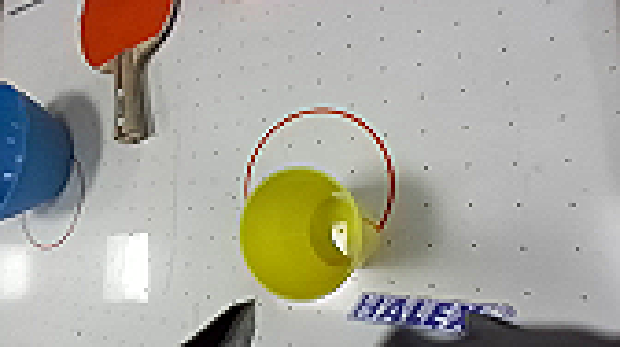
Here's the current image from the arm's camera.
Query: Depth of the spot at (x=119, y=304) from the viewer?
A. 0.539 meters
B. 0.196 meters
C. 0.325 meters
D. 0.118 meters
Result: C. 0.325 meters
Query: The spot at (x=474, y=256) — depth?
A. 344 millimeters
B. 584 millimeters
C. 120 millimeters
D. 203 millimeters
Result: D. 203 millimeters
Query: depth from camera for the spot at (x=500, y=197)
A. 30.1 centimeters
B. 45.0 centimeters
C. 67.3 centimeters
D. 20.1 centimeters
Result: D. 20.1 centimeters
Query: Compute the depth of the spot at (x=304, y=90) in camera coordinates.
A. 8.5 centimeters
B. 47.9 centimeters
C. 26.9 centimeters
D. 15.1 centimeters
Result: C. 26.9 centimeters
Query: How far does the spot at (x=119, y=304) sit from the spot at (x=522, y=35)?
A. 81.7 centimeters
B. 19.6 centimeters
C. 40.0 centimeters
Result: C. 40.0 centimeters
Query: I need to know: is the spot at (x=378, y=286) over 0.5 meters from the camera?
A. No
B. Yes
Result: A. No
